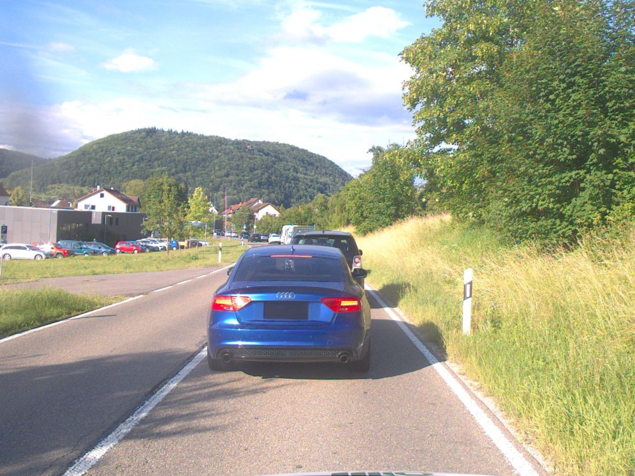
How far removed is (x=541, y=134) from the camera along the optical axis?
16.2 meters

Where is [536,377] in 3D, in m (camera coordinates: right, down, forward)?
(2.16, 1.31, 6.23)

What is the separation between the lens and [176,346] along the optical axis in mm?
8823

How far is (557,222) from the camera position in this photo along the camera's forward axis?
1736cm

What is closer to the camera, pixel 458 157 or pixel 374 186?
pixel 458 157

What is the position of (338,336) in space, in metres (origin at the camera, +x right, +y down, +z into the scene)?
(0.21, 0.94, 6.38)

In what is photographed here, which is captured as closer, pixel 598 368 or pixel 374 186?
pixel 598 368

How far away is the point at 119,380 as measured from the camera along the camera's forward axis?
269 inches

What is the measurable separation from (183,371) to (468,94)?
18.1 meters

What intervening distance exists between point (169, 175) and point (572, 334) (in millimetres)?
52650

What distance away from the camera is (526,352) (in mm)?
7396

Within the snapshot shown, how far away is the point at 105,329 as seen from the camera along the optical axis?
34.1 feet

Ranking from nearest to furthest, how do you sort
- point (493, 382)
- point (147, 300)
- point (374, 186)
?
point (493, 382), point (147, 300), point (374, 186)

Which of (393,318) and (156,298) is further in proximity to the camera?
(156,298)

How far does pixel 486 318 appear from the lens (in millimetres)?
10032

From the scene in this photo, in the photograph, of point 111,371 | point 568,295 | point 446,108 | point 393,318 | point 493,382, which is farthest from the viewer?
point 446,108

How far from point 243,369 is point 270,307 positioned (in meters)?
0.88

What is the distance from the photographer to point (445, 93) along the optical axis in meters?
24.4

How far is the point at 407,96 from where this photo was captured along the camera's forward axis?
25.9m

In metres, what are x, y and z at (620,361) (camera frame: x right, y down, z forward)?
(2.87, 1.12, 5.95)

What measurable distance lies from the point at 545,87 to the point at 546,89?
1.79 feet

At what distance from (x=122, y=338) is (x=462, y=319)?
18.0ft

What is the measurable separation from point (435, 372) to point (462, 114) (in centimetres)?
1696
